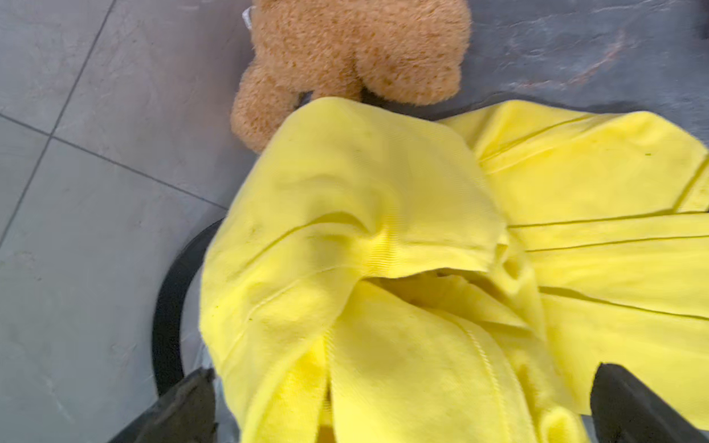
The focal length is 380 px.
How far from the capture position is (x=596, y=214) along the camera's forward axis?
1.021ft

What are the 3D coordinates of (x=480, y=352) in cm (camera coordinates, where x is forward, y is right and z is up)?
(21.3, 7.1, -6.7)

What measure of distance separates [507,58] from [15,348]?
471mm

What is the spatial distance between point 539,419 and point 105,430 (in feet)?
1.24

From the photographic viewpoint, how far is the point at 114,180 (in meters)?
0.36

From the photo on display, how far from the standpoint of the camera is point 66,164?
323 mm

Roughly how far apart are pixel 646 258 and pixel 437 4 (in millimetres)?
263

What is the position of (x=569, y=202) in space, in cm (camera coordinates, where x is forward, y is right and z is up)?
(32.1, 19.4, 1.6)

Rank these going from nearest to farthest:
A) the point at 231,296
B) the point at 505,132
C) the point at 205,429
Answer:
the point at 205,429 < the point at 231,296 < the point at 505,132

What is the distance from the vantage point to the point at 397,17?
0.31 m

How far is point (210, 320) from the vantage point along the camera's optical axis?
0.23 meters

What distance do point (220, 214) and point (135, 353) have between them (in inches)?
5.81

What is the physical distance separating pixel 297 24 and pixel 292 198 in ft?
0.67

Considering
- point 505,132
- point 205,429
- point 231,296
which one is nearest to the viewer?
point 205,429

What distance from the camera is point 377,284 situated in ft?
0.76

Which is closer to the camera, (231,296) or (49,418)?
(231,296)

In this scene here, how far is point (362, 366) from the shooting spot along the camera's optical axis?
0.18m

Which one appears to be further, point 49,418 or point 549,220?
point 49,418

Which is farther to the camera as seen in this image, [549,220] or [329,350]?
[549,220]

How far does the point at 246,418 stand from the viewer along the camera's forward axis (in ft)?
0.62

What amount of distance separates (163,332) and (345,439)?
303 millimetres

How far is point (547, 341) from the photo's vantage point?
0.30 m

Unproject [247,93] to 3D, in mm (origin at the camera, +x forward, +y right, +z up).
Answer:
(428, -115, 134)
